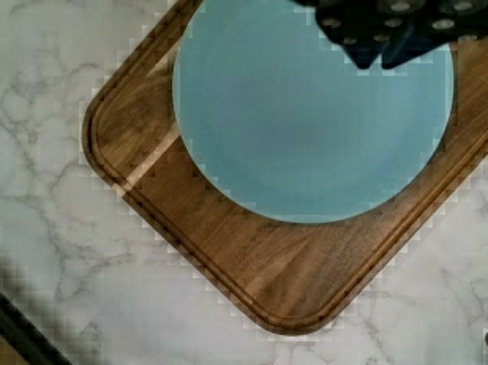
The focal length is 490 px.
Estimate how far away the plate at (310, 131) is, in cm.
44.8
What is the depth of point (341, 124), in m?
0.453
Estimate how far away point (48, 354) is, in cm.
40.6
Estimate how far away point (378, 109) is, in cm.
44.9
